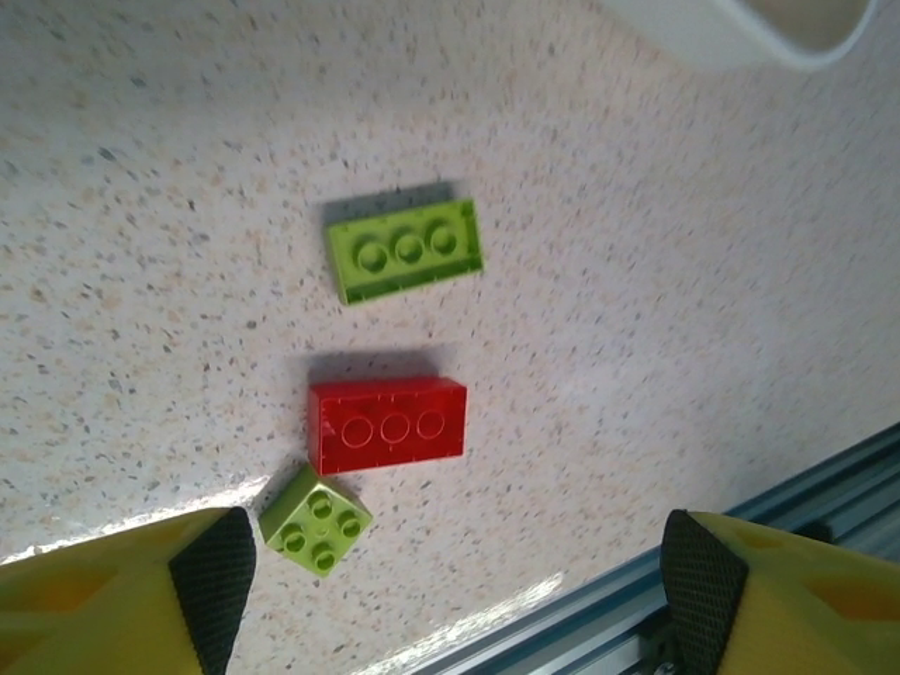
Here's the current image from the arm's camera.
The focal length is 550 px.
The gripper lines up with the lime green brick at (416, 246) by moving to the left.
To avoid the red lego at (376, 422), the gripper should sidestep right.
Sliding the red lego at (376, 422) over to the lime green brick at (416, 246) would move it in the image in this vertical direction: up.
